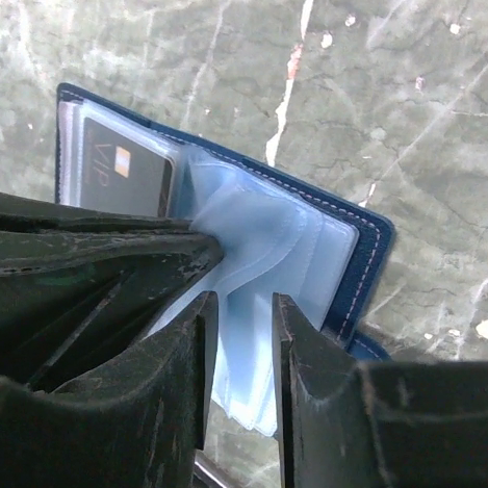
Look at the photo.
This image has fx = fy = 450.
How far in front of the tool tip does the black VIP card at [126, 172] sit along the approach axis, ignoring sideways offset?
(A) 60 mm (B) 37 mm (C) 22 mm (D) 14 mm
A
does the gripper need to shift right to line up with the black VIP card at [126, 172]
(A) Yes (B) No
B
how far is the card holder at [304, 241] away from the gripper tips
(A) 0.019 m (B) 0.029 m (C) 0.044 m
B
